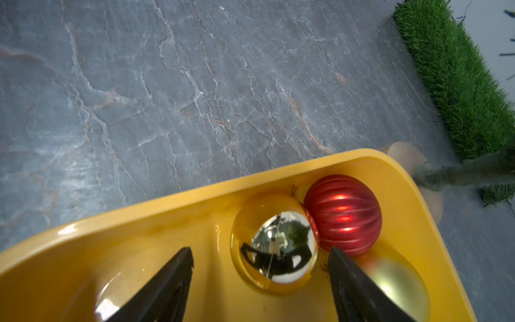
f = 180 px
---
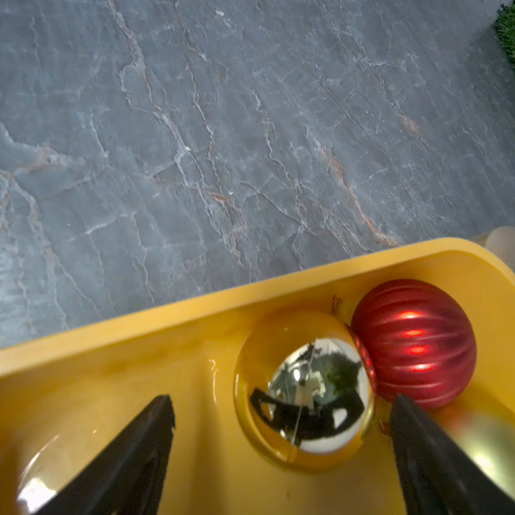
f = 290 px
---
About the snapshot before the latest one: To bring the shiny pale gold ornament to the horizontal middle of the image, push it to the left.
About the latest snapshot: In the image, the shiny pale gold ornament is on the right.
